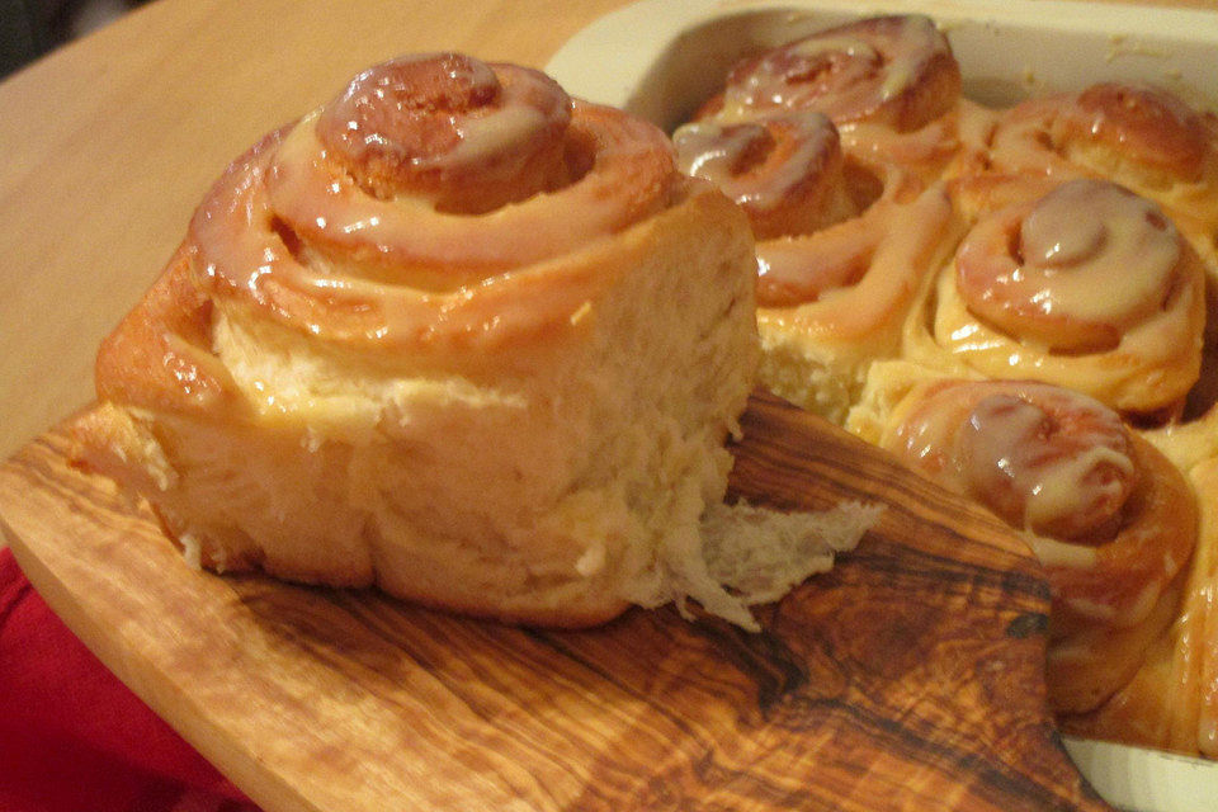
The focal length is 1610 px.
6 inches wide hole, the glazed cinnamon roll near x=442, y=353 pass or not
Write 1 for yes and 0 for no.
1

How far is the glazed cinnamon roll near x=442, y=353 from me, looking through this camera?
0.225 meters.

